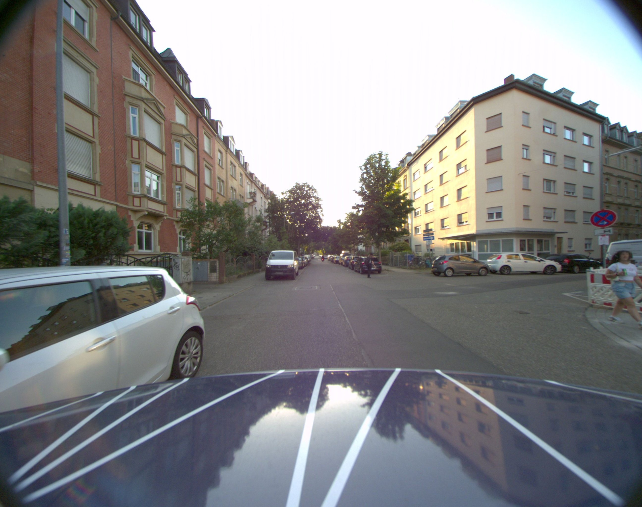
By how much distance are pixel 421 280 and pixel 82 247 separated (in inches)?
575

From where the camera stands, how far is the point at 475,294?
353 inches

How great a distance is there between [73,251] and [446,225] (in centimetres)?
3067

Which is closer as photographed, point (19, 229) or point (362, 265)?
point (19, 229)

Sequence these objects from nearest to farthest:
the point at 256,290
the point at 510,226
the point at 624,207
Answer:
1. the point at 256,290
2. the point at 510,226
3. the point at 624,207

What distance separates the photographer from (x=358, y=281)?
44.3 feet

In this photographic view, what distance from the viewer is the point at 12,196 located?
27.6 feet

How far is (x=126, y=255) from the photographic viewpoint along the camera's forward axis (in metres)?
6.18

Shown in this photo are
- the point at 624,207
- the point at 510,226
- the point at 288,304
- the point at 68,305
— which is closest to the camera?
the point at 68,305

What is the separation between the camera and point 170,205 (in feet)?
57.7

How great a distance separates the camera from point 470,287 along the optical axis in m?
10.7

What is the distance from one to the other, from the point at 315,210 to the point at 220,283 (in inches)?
1068

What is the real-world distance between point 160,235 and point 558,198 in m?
36.1

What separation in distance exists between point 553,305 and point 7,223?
13560 mm

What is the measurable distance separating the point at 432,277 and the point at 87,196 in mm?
20244

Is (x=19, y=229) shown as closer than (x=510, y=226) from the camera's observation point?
Yes

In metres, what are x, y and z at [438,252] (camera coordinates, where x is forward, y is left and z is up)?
(29.18, -15.01, 0.43)

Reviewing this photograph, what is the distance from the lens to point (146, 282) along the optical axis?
271 cm

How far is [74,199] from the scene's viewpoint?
10472 millimetres

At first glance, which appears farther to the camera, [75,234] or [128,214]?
[128,214]

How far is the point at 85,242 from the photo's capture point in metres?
5.10

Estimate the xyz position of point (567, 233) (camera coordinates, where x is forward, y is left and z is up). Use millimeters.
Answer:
(21272, -23139, 2111)

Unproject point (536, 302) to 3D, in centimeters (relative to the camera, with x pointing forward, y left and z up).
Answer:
(754, -715, -155)
